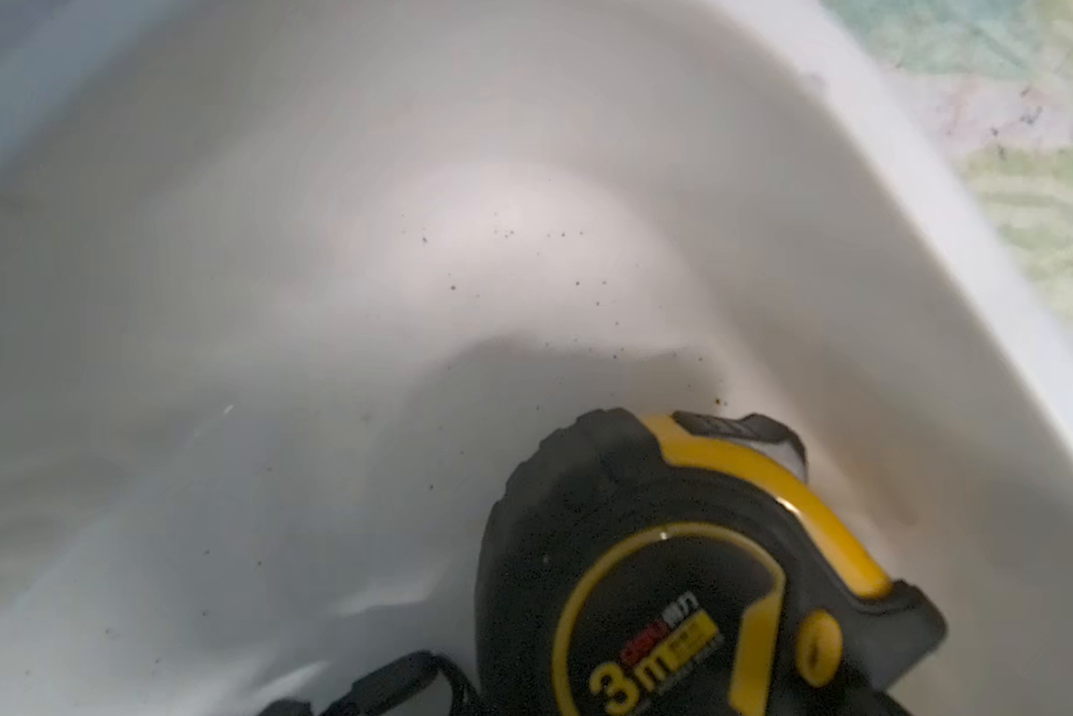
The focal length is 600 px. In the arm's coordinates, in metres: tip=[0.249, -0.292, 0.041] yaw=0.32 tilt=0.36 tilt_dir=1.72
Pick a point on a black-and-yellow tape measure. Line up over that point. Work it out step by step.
Black-and-yellow tape measure: pixel (692, 615)
Where the gripper would land: (574, 705)
Offset right in the picture ≈ 0.016 m
Offset up in the picture ≈ 0.018 m
Picture right, in the arm's axes = (cos(yaw), sin(yaw)) = (cos(0.32), sin(0.32)) = (0.949, 0.315)
Picture up, in the arm's axes = (-sin(yaw), cos(yaw)) = (-0.315, 0.949)
Move = offset right * picture right + offset up * picture up = 0.016 * (0.949, 0.315) + 0.018 * (-0.315, 0.949) = (0.010, 0.022) m
New position = tip + move = (0.249, -0.292) + (0.010, 0.022) = (0.259, -0.270) m
Distance to move = sqrt(0.010^2 + 0.022^2) = 0.024 m
Lined up already (within 0.02 m)? 0.024 >= 0.02, so no
